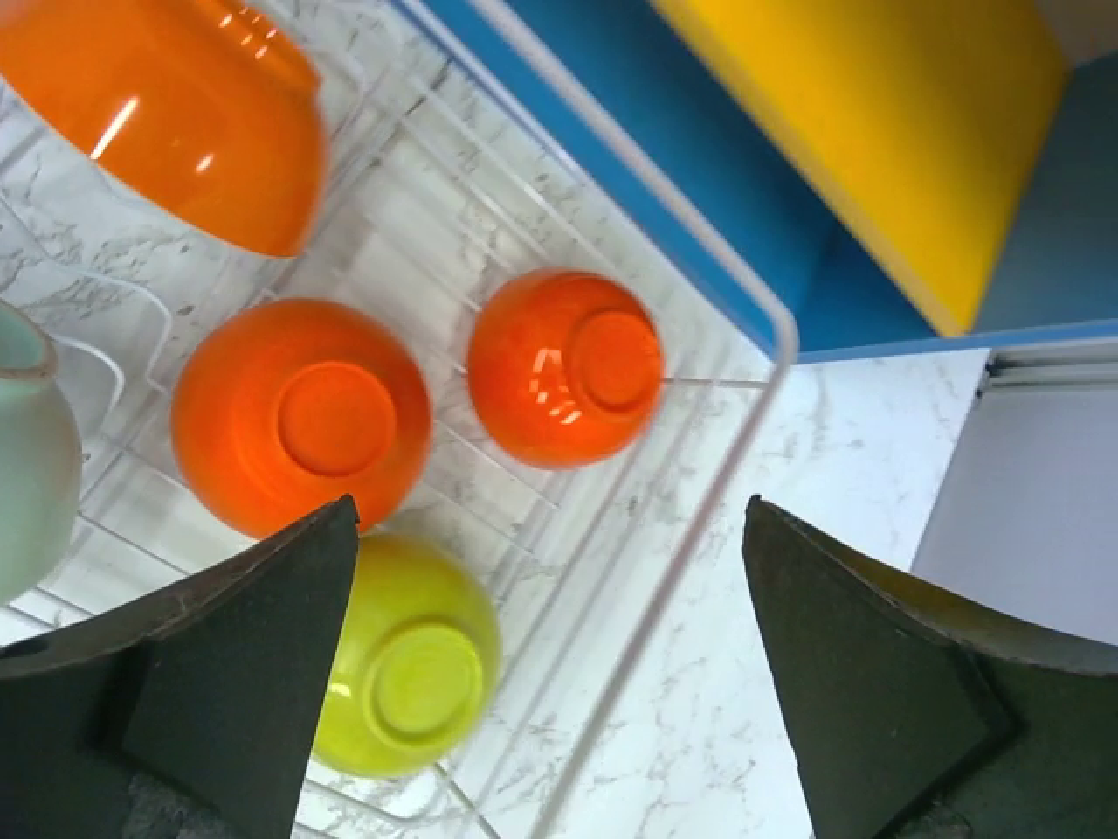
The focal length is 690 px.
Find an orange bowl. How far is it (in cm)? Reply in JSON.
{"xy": [301, 406], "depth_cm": 26.0}
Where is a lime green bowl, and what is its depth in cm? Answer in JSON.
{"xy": [416, 663], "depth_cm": 27.9}
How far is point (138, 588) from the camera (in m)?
0.304
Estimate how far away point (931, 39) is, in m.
0.343
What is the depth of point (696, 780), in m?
0.457
